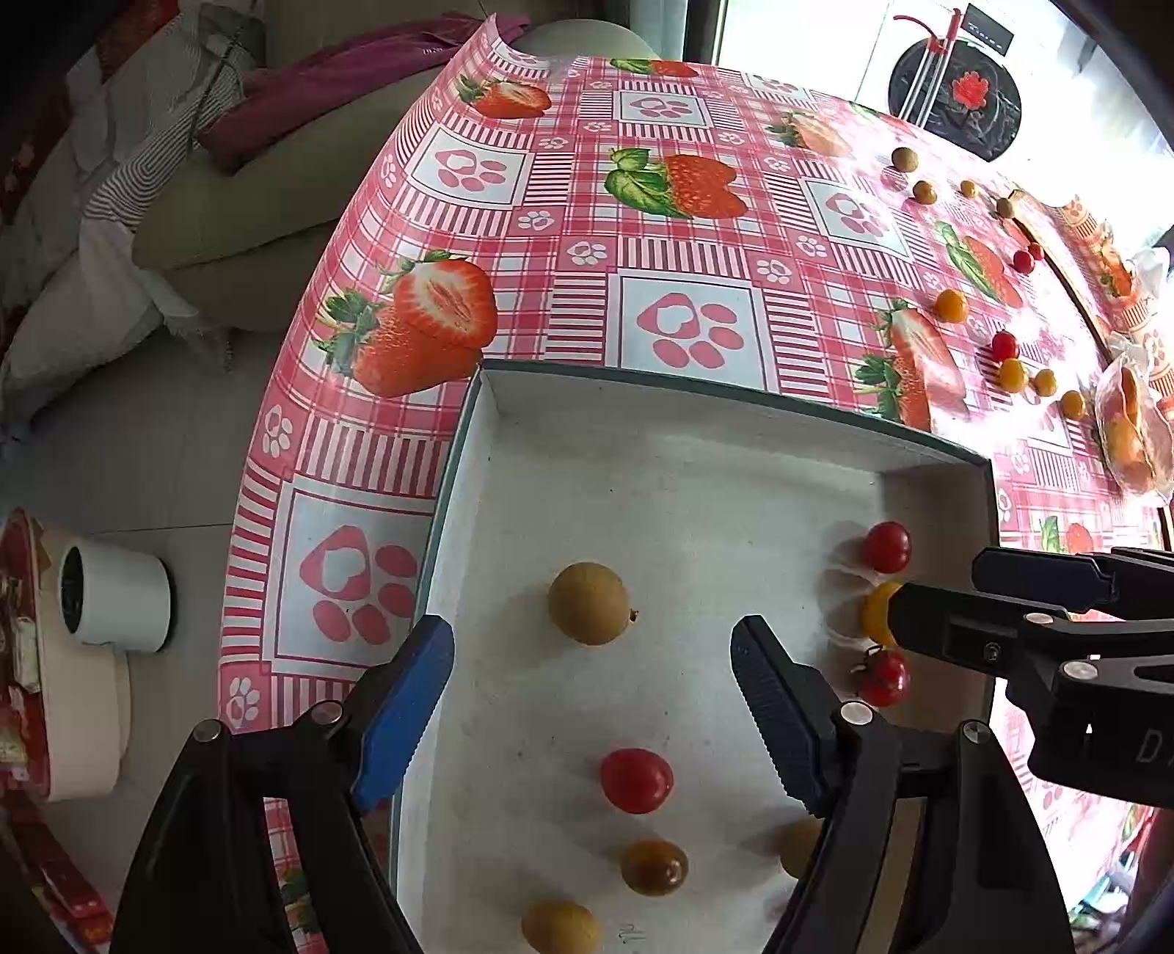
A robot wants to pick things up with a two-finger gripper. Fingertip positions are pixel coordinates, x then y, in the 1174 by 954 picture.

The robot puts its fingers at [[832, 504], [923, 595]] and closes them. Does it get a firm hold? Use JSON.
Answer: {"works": true}

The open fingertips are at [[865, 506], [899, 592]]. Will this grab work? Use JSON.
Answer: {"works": false, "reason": "blocked"}

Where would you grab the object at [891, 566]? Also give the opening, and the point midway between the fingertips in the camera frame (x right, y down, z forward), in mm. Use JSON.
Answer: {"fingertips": [[824, 545], [932, 551]], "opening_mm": 59, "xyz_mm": [118, 19, 156]}

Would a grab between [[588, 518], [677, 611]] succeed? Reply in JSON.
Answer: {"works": false, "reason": "slips"}

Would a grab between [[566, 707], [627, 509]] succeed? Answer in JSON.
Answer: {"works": true}

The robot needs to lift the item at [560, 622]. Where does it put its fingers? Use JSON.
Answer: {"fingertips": [[522, 622], [656, 586]]}

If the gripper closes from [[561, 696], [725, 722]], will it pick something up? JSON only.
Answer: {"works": false, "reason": "misses"}

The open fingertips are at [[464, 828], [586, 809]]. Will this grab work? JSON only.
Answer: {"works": false, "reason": "misses"}

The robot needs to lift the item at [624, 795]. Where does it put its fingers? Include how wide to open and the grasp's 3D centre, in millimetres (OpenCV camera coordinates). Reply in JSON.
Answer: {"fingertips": [[571, 789], [699, 755]], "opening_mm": 46, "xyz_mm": [15, 94, 135]}

